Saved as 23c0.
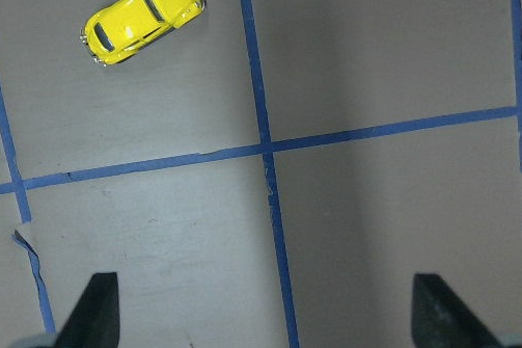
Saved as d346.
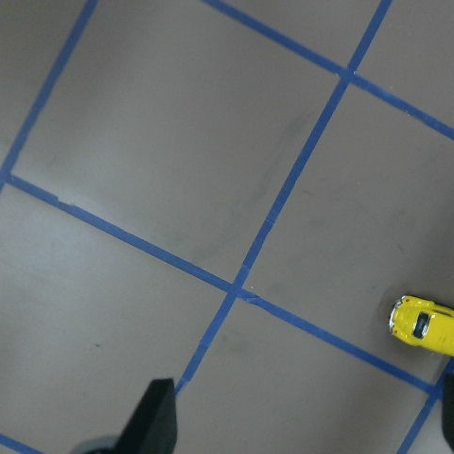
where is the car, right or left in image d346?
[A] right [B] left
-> A
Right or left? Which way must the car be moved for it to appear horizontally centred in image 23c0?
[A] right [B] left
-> A
